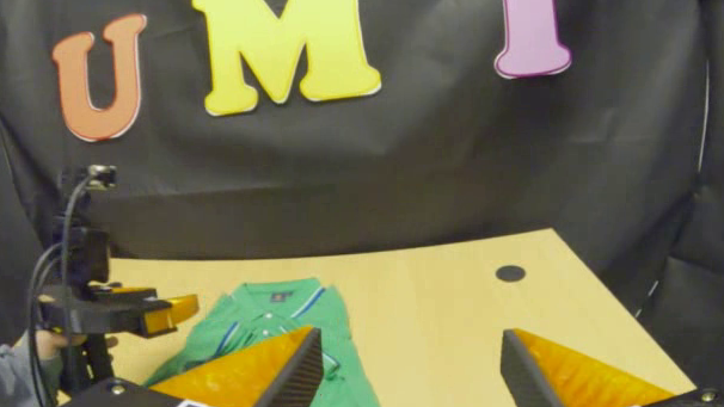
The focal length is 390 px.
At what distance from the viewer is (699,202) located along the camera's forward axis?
63.0cm

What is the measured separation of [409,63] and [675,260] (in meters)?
0.84

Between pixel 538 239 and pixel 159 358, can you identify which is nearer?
pixel 159 358

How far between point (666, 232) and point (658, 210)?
0.269 ft

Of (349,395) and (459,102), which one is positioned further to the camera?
(459,102)

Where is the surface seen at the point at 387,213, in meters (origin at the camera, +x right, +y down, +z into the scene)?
(0.050, 0.022, 0.753)

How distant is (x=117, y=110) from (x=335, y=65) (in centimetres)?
51.0

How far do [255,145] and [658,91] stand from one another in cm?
84.5

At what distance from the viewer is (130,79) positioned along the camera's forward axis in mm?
683

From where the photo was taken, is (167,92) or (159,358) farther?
(167,92)

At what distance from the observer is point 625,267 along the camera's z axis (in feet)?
2.48

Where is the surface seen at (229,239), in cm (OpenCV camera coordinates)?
(-28.8, 9.2, 79.8)

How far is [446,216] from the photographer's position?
2.479 feet

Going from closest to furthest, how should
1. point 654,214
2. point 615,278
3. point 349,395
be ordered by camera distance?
point 349,395
point 654,214
point 615,278

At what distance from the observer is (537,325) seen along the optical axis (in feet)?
1.59

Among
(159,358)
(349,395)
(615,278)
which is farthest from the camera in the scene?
(615,278)

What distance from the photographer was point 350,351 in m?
0.51

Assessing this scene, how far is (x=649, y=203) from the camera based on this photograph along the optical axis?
681 mm

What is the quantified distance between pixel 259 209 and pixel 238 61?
33.5 centimetres

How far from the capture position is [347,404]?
41.2cm

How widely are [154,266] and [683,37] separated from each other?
1.34 m

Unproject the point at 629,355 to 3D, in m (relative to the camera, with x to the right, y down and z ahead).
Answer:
(0.331, 0.238, 0.371)

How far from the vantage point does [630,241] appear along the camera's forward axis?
0.72 m
